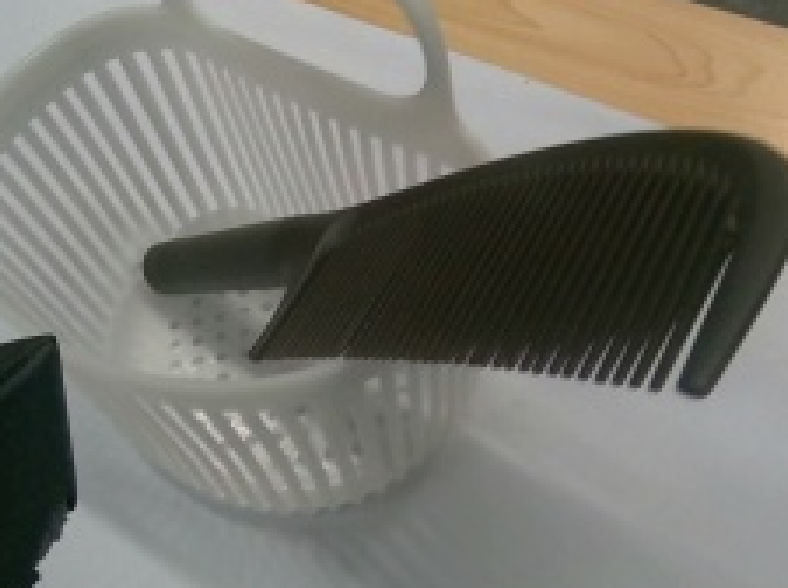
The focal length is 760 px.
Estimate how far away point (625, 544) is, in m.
0.210
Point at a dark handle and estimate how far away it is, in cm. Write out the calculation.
Position in the image: (253, 257)
Endpoints: (235, 230), (245, 289)
Size in the image = √((245 − 235)² + (289 − 230)²) = 60 px
Real size ≈ 1.6 cm
Depth = focal length × real size ÷ size in the image = 760 × 1.6 ÷ 60 = 20.3 cm
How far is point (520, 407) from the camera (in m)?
0.234
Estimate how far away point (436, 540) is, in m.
0.216
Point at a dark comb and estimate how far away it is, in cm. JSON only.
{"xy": [541, 264], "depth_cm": 11.9}
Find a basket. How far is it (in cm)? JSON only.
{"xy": [159, 131], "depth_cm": 24.1}
